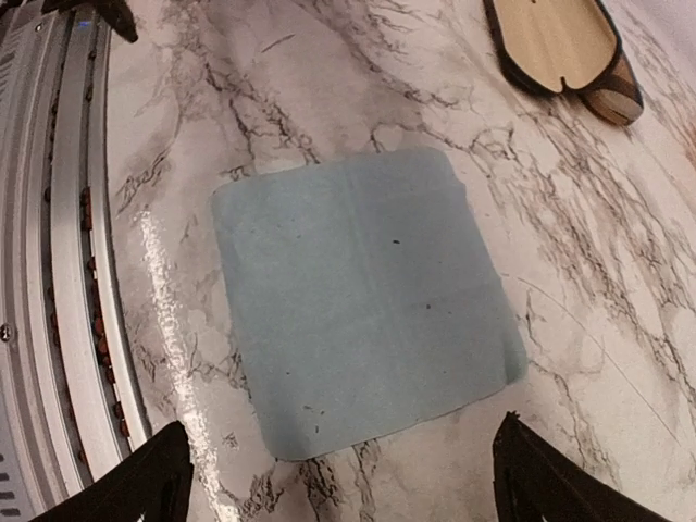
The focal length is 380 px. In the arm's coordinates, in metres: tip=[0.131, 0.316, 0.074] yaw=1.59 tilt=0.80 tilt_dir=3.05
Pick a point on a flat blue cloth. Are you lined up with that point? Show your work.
Flat blue cloth: pixel (365, 314)
Where the gripper would land if lowered vertically: (325, 426)
Gap right in the image ≈ 0.019 m
Gap up in the image ≈ 0.052 m
Image right, in the arm's axes = (cos(yaw), sin(yaw)) = (cos(1.59), sin(1.59)) = (-0.019, 1.000)
Image up, in the arm's axes = (-sin(yaw), cos(yaw)) = (-1.000, -0.019)
Move = gap right × image right + gap up × image up = 0.019 × (-0.019, 1.000) + 0.052 × (-1.000, -0.019) = (-0.052, 0.018) m
New position = tip + move = (0.131, 0.316) + (-0.052, 0.018) = (0.079, 0.334) m
Distance to move = √((-0.052)² + 0.018²) = 0.055 m
Lined up (within 0.02 m)? 0.055 ≥ 0.02, so no
